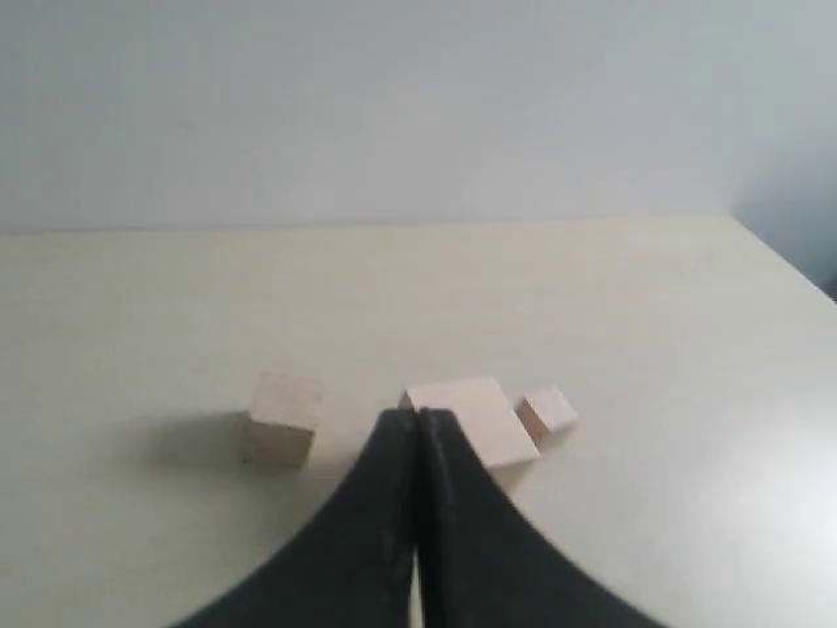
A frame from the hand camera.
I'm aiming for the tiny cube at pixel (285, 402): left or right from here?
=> Left
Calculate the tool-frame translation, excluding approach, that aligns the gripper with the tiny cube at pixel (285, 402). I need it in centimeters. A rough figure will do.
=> 10 centimeters to the left, 18 centimeters down
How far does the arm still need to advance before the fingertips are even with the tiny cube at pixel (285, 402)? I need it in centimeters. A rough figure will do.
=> 32 centimeters
